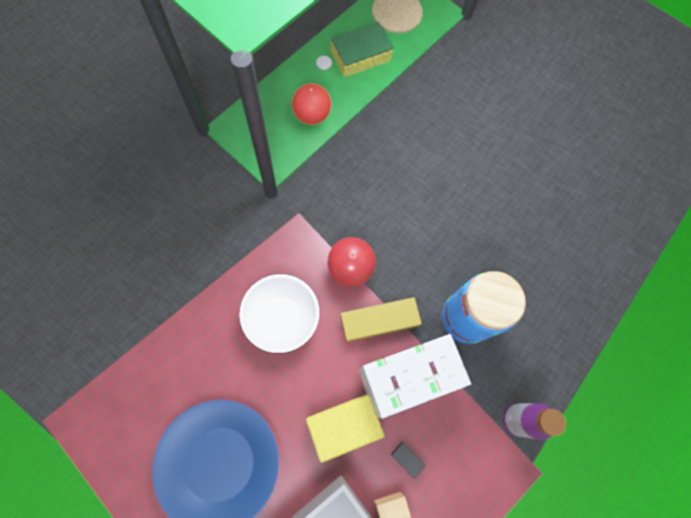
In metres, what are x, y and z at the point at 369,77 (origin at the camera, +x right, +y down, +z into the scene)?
(0.041, -0.304, 0.832)

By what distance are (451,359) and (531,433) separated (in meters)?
0.128

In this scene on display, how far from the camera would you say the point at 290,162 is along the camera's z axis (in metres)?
0.780

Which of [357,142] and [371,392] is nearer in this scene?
[371,392]

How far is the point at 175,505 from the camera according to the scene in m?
0.626

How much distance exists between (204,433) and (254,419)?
69mm

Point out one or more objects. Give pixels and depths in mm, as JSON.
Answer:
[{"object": "jar", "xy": [484, 308], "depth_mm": 599}, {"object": "bottle", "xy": [532, 421], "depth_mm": 602}, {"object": "sponge", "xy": [362, 49], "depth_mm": 808}, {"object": "plate", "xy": [216, 462], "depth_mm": 652}]

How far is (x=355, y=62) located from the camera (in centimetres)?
80.3

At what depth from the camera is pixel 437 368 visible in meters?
0.628

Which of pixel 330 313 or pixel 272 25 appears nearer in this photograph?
pixel 272 25

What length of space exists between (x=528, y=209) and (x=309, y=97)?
1.255ft

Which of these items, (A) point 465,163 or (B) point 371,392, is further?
(A) point 465,163

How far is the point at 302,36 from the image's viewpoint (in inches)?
33.67

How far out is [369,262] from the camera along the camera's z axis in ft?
2.255

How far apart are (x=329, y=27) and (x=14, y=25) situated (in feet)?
1.729

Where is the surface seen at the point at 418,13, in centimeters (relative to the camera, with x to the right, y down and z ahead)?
(12.7, -43.0, 87.0)

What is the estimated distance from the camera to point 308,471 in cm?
65.8

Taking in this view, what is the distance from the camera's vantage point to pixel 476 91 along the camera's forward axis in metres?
0.841
